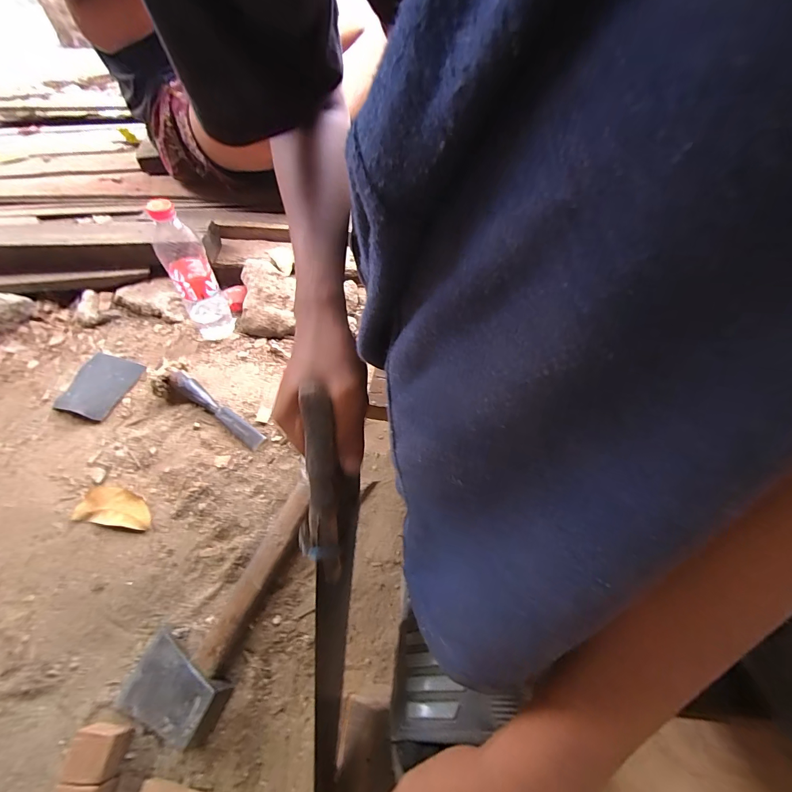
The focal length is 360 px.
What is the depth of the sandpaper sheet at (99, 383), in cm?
58.4
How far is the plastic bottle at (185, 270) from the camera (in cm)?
56.6
